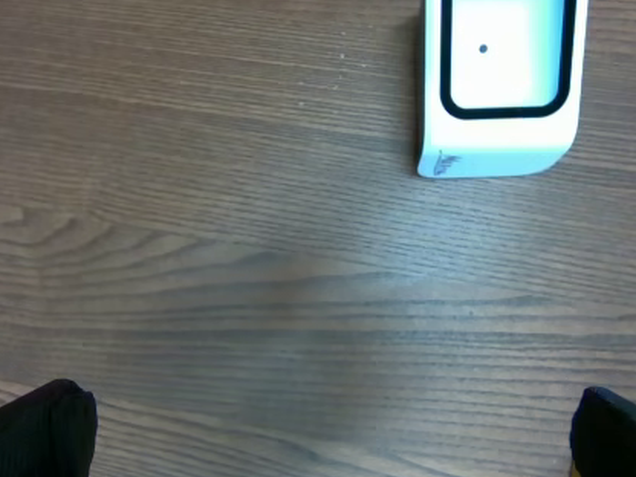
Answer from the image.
Question: Camera-to-spot at column 222, row 81 range? Tell me briefly.
Answer: Estimated at 35.8 centimetres.

Question: Not the pixel distance, the real one: how far is the spot at column 149, row 130 from the scanner located at column 500, row 60? Tell me briefly.
Answer: Straight line: 24.0 centimetres.

Question: The scanner located at column 500, row 60 and the spot at column 149, row 130: which of them is farther from the lens? Tell me briefly.
Answer: the spot at column 149, row 130

Question: What's the distance between the spot at column 497, row 48 and the spot at column 350, row 470? Tell me briefly.
Answer: Best guess: 27.9 centimetres.

